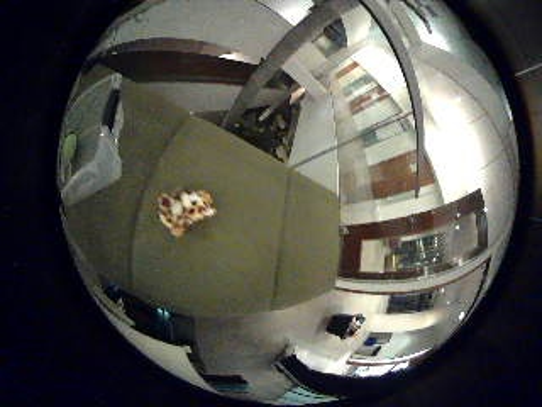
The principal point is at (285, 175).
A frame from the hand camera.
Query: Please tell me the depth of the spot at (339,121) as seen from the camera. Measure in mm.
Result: 3027 millimetres
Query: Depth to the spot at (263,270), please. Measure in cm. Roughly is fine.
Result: 43 centimetres
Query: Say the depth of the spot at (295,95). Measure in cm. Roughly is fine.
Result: 538 centimetres
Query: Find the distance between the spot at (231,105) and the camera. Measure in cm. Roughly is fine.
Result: 472 centimetres
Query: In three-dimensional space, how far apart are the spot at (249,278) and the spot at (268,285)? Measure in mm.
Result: 100 millimetres
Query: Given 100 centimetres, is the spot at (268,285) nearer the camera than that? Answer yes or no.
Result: Yes
